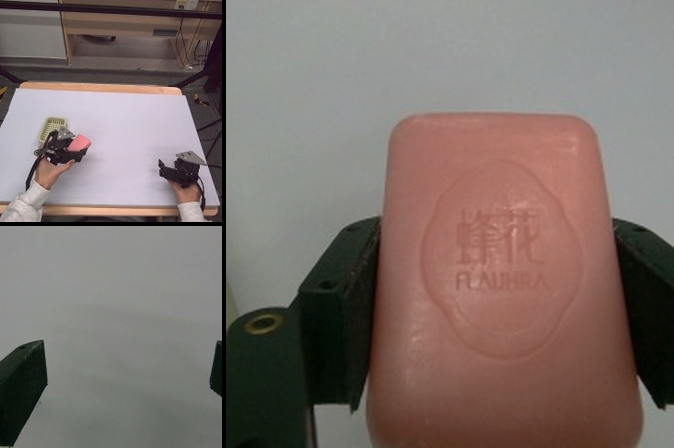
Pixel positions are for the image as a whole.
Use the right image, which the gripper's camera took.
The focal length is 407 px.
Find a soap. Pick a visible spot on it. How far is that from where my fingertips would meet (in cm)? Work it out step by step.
Where the fingertips would meet: at (482, 250), depth ≈ 11.4 cm
Soap: at (505, 288), depth ≈ 7.2 cm
Forward = object depth - fingertip depth = 7.2 - 11.4 = -4.2 cm
Right of the fingertips ≈ 0.1 cm
Down from the fingertips ≈ 0.4 cm
Distance = √(forward² + right² + down²) = √((-4.2)² + 0.1² + 0.4²) = 4.2 cm
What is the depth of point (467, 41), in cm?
26.5
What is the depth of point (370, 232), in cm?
8.7
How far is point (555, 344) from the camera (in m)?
0.070
